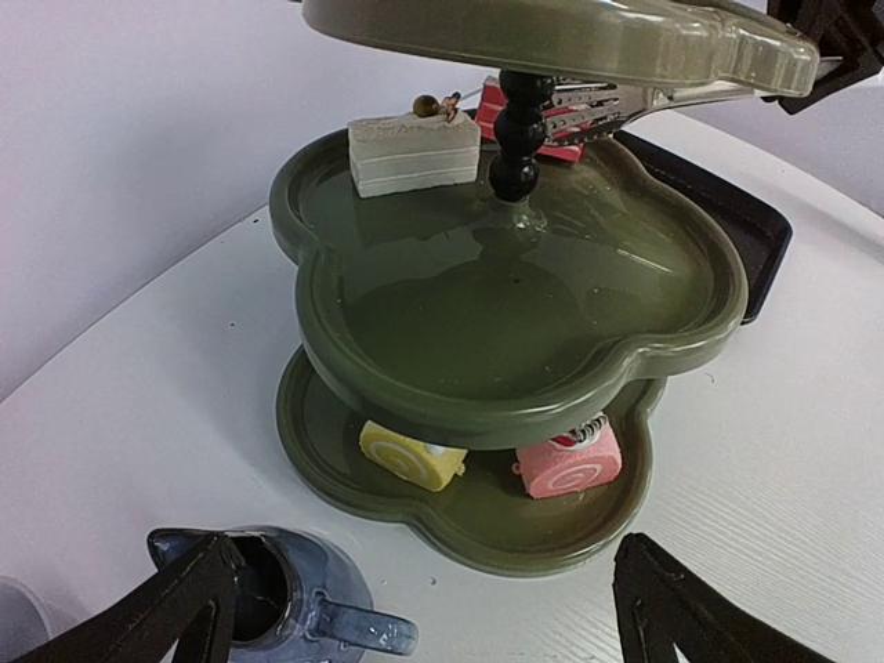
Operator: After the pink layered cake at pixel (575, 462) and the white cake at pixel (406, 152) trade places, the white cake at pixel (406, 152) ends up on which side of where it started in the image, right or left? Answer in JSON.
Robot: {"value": "right"}
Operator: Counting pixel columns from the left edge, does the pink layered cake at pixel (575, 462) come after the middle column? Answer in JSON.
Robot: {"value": "yes"}
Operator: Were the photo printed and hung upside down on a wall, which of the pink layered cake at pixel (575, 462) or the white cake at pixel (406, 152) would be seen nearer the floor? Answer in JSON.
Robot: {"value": "the white cake"}
